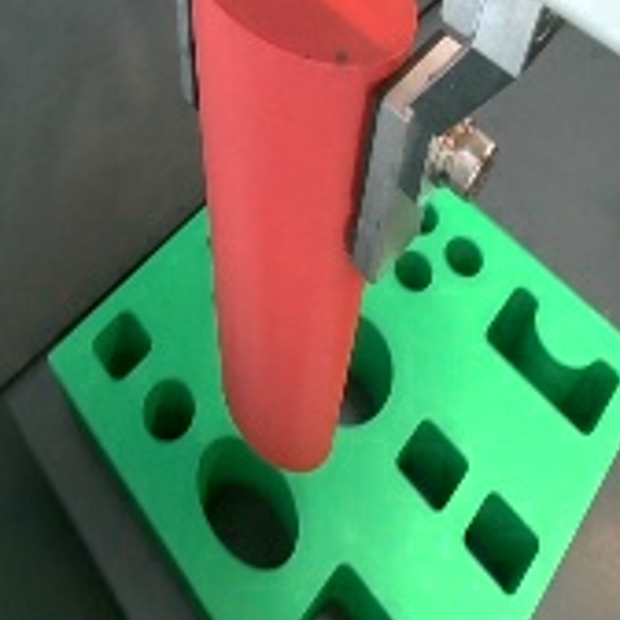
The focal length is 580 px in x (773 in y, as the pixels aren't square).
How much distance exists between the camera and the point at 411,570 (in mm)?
268

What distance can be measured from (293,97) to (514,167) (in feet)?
1.202

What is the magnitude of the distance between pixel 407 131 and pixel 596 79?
0.461 meters

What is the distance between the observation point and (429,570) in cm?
26.9

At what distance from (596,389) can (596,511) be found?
51 mm

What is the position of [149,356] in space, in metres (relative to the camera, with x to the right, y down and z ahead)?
(-0.085, 0.018, 0.301)

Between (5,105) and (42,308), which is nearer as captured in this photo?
(5,105)

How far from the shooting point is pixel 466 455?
29.2 cm

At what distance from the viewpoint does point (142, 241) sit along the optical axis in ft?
1.243

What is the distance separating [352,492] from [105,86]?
0.788ft

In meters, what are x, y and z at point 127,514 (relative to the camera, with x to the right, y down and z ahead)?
(-0.101, 0.084, 0.314)

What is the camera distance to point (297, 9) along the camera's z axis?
0.398 feet

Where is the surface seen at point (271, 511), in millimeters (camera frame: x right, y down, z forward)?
(-22, 83, 323)

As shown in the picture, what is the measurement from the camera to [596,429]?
0.304 metres

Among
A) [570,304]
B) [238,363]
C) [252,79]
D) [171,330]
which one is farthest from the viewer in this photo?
[570,304]

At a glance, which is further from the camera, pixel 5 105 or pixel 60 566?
pixel 5 105

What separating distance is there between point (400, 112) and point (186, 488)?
0.204 meters

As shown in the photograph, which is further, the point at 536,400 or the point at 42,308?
the point at 42,308

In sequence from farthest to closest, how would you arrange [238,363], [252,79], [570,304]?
[570,304] > [238,363] > [252,79]

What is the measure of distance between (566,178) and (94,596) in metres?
0.384

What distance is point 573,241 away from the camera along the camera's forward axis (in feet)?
1.380

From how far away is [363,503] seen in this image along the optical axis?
0.278 meters

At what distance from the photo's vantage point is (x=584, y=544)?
1.087ft
